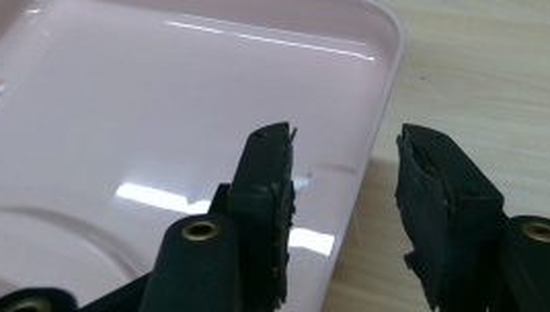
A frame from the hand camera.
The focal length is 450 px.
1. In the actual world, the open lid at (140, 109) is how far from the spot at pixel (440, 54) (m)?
About 0.178 meters.
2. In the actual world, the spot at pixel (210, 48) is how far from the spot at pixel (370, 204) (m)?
About 0.120 meters.
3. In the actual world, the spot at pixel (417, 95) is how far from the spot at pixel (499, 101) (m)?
About 0.046 meters.
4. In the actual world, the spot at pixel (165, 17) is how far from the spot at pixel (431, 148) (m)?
About 0.180 meters.
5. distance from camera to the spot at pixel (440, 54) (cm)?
About 26.6 centimeters.
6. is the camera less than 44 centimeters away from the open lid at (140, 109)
Yes.
